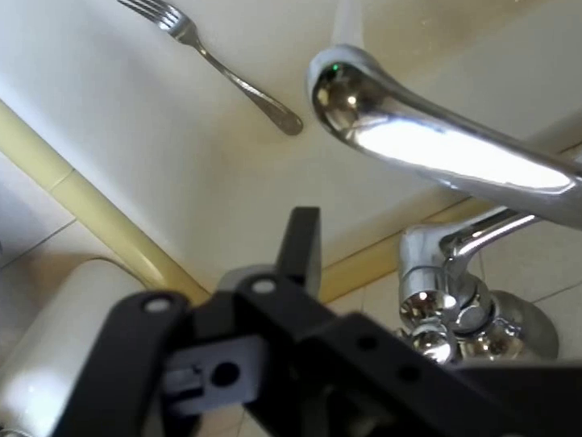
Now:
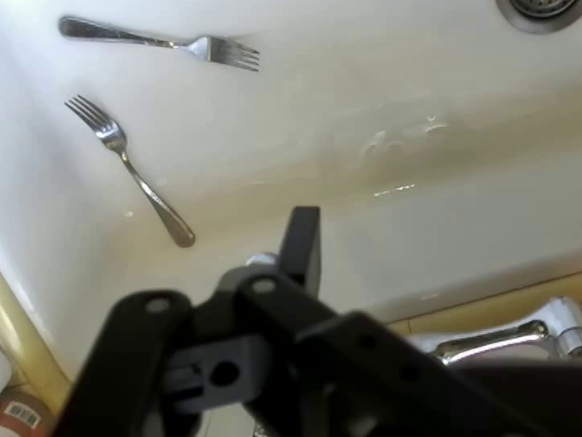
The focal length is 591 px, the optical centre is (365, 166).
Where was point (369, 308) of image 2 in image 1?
[519, 147]
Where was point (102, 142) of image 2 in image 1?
[171, 35]
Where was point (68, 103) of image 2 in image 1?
out of view
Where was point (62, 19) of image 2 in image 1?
out of view
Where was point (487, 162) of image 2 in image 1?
out of view
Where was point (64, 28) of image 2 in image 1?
out of view
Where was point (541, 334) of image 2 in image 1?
out of view
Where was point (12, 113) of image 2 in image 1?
[65, 23]
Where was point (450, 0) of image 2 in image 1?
out of view
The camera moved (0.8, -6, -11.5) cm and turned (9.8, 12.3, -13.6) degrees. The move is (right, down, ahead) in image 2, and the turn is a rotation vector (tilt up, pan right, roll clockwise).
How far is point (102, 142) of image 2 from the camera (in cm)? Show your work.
In image 1: (171, 35)
Lens distortion: small
Without the rotation = (171, 35) rotated by (-9.8, -12.3, 13.6) degrees = (55, 71)
Parallax in y = 71 − 142 = -71 px
Pixels from centre = 71 − 166 = -95 px
Depth = (focal length × move down − pixels from centre × move ahead) ÷ parallax = (591 × (-6) − (-95) × (-11.5)) ÷ (-71) = (-3546 − 1092.5) ÷ (-71) = -4638.5 ÷ (-71) = 65.3 cm
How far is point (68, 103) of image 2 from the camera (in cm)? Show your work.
In image 1: out of view, so can't triangulate
Depth ≈ 63.8 cm
